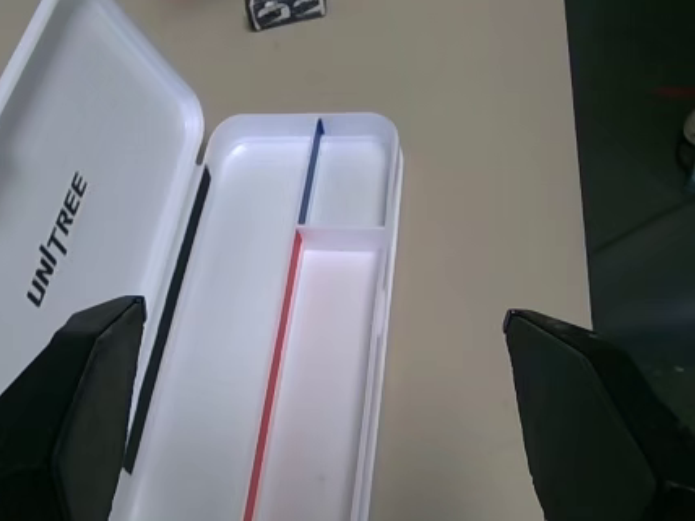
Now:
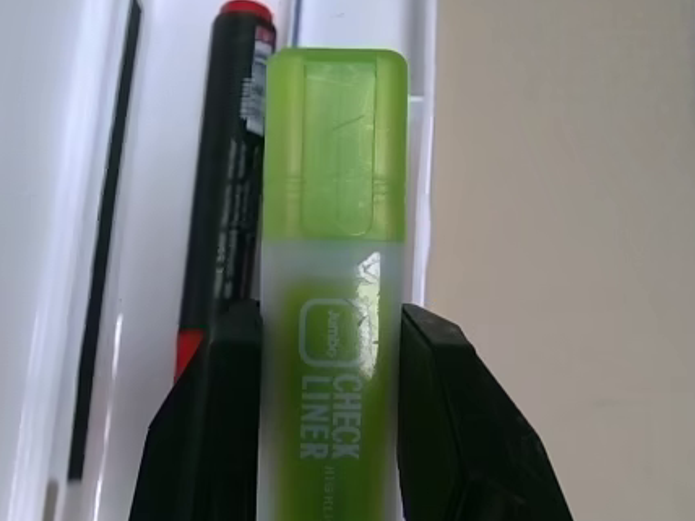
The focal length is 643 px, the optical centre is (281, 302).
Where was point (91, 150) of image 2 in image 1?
[168, 257]
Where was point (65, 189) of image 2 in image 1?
[148, 279]
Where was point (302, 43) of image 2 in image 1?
[311, 203]
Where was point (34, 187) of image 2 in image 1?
[129, 274]
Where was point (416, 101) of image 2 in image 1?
[381, 229]
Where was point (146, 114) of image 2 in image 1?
[207, 240]
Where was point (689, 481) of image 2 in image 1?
hidden
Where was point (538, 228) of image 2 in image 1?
[468, 317]
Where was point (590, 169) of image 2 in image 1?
[505, 280]
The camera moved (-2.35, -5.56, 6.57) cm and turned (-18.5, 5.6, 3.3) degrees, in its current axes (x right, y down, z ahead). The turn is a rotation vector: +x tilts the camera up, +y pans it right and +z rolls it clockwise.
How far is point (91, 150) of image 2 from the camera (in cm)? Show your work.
Same point in image 1: (168, 257)
Lens distortion: small
Without the rotation = (168, 257) rotated by (18.5, -5.6, -3.3) degrees = (81, 41)
Parallax in y = 41 - 150 = -109 px
Pixels from centre = 41 - 302 = -261 px
Depth = (focal length × move down - pixels from centre × move ahead) / parallax = (643 × (-5.56) - (-261) × 6.57) / (-109) = (-3575.08 - (-1714.77)) / (-109) = -1860.31 / (-109) = 17.1 cm
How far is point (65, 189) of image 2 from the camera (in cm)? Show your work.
Same point in image 1: (148, 279)
Lens distortion: small
Without the rotation = (148, 279) rotated by (18.5, -5.6, -3.3) degrees = (62, 68)
Parallax in y = 68 - 189 = -121 px
Pixels from centre = 68 - 302 = -234 px
Depth = (focal length × move down - pixels from centre × move ahead) / parallax = (643 × (-5.56) - (-234) × 6.57) / (-121) = (-3575.08 - (-1537.38)) / (-121) = -2037.7 / (-121) = 16.8 cm
